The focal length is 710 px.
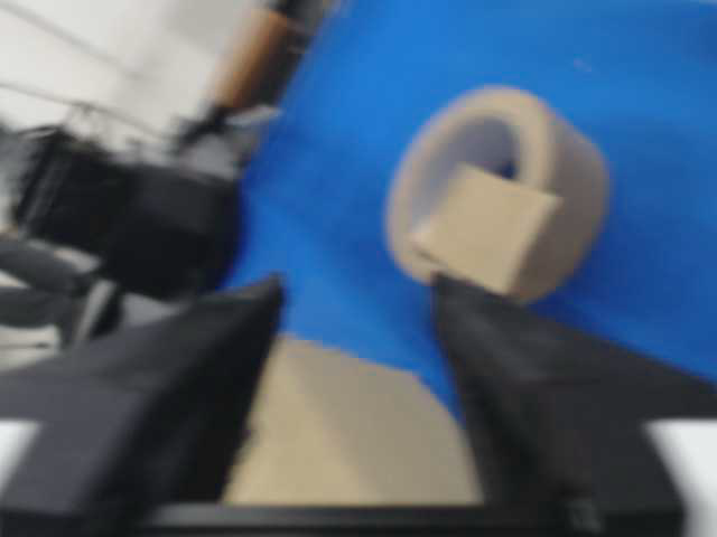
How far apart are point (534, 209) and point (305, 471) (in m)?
0.14

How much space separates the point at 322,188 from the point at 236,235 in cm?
11.9

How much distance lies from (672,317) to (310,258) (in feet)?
0.97

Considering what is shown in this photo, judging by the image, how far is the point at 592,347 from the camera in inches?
3.73

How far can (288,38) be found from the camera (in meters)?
0.72

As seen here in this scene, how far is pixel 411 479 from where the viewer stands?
0.26 metres

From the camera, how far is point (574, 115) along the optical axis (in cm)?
37.8

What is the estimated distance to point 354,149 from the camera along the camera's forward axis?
0.54 meters

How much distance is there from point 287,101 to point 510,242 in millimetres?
414

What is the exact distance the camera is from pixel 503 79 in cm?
43.6

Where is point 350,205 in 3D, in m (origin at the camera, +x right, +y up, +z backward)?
(0.003, 0.043, -0.521)

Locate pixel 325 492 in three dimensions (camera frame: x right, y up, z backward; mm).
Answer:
(-7, -78, -243)

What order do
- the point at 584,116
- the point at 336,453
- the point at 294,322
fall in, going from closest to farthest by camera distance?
the point at 336,453, the point at 584,116, the point at 294,322

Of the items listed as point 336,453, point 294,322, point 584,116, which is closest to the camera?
point 336,453

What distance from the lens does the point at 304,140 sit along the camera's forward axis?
24.13 inches

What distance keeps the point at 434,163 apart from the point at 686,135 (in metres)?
0.13

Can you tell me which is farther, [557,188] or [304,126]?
[304,126]

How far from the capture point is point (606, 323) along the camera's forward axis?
1.036 ft

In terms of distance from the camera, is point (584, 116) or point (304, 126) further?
point (304, 126)

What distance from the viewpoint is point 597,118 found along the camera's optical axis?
364 millimetres

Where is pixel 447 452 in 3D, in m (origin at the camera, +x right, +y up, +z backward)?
(0.044, -0.082, -0.308)

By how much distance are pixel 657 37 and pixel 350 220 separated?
23.7cm

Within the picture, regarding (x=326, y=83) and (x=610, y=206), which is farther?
(x=326, y=83)
